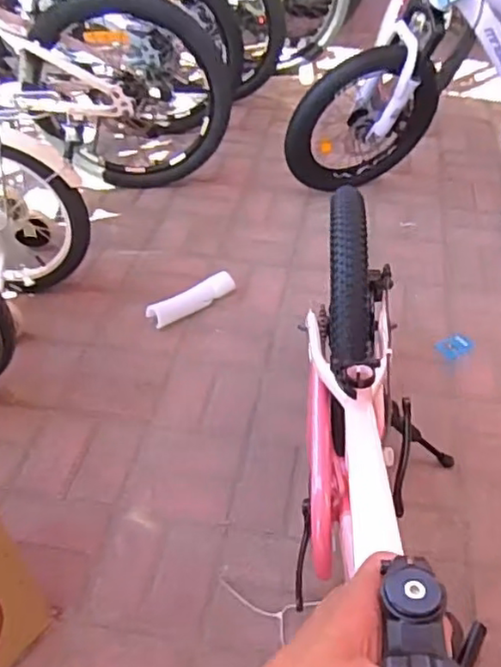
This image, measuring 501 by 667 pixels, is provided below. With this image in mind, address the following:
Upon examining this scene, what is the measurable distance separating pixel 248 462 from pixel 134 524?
238 millimetres

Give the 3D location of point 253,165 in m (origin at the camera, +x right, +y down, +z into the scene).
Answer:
(0.008, -0.510, 1.988)

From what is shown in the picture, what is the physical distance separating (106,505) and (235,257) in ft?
2.604

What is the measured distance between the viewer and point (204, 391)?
51.94 inches

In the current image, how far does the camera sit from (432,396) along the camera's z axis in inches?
51.68

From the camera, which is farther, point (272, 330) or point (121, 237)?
point (121, 237)

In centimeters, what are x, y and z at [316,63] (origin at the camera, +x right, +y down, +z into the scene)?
(24.6, -99.7, 243.7)

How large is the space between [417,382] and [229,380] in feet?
1.305

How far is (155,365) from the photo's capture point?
53.14 inches

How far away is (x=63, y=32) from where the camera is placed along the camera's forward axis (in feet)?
5.116

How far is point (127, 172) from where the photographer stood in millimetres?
1819

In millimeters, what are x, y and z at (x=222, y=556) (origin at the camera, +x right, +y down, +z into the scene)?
(-47, 367, 1029)

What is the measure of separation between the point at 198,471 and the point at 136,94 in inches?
38.27

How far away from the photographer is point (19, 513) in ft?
3.393

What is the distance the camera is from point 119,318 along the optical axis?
1425mm

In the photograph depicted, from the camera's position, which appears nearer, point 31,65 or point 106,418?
point 106,418

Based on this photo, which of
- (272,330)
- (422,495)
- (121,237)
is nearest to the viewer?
(422,495)

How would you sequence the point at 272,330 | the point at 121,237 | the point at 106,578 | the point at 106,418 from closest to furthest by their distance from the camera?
the point at 106,578, the point at 106,418, the point at 272,330, the point at 121,237

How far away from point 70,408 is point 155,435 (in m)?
0.179

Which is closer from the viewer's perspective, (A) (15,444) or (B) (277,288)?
(A) (15,444)

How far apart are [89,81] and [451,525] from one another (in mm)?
1305

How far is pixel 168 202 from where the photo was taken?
1.832 m

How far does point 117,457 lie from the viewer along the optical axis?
3.859ft
